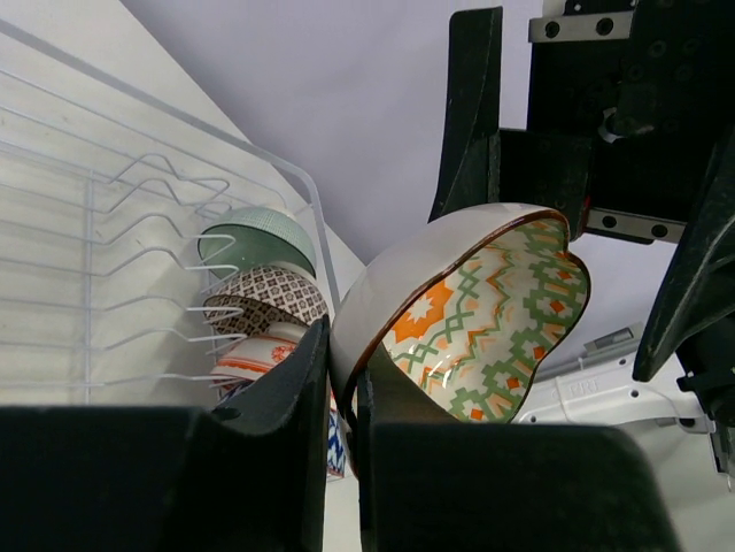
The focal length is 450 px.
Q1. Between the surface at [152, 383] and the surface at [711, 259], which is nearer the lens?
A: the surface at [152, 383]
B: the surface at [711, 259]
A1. B

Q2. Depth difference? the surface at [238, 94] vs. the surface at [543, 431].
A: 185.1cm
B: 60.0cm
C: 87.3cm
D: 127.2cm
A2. B

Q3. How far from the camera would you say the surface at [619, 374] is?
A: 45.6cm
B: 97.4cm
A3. A

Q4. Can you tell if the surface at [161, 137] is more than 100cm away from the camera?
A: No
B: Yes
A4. A

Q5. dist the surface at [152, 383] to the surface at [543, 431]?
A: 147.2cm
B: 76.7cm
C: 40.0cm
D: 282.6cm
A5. C

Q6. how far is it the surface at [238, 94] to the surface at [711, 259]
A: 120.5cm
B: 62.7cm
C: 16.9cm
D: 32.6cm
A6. B

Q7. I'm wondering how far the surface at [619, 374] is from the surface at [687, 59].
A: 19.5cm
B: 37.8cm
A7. B

